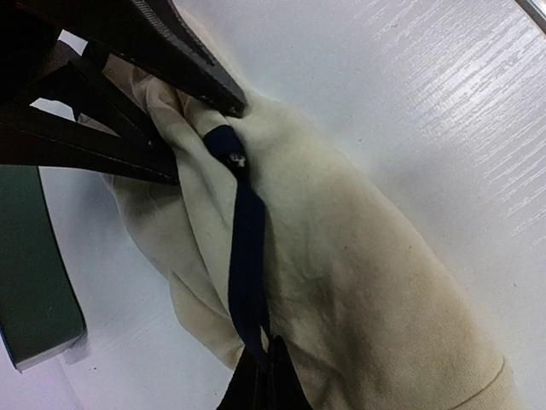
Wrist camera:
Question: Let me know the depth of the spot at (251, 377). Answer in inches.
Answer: The camera is 2.7in from the spot at (251, 377).

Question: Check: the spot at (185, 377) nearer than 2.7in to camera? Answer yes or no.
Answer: no

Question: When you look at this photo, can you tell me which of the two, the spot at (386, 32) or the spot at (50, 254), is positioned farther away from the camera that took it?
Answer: The spot at (50, 254).

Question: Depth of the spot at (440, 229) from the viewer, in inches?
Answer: Close to 2.5in.

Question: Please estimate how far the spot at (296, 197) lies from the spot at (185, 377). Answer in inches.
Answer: Best guess: 5.1in.

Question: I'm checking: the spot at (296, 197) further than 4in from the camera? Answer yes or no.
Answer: no

